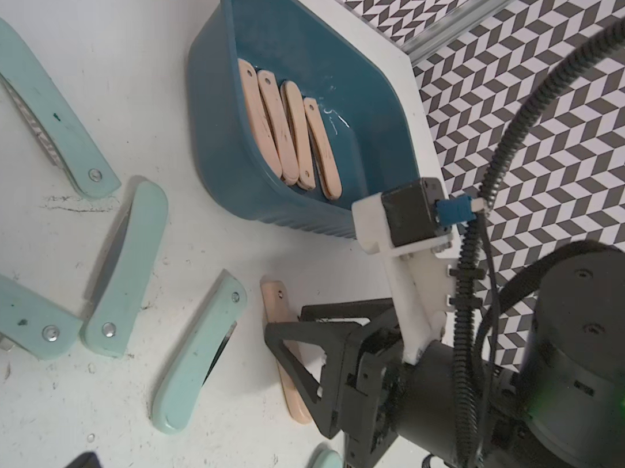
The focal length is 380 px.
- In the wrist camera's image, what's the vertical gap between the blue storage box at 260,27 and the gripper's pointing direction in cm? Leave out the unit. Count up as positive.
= 9
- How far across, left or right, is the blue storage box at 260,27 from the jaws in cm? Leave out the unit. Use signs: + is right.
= -1
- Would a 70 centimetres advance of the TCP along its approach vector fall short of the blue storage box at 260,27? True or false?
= false
